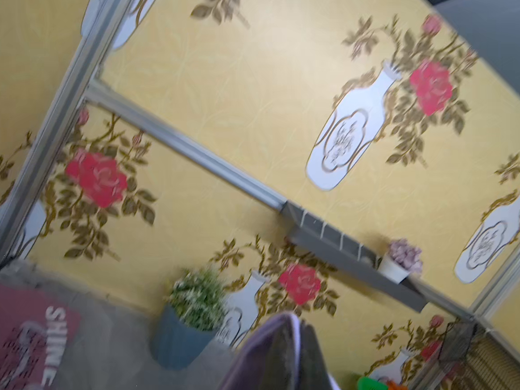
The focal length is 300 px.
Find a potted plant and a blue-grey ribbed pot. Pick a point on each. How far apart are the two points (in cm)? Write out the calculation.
Potted plant: pixel (193, 313), depth ≈ 64.0 cm
Blue-grey ribbed pot: pixel (178, 343), depth ≈ 62.1 cm
Gap in the image plane ≈ 5.6 cm
Depth gap = 64.0 − 62.1 = 1.9 cm
Distance = √(gap in the image plane² + depth gap²) = √(5.6² + 1.9²) = 5.9 cm
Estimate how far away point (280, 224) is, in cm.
76.8
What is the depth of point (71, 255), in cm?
69.8
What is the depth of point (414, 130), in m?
0.76
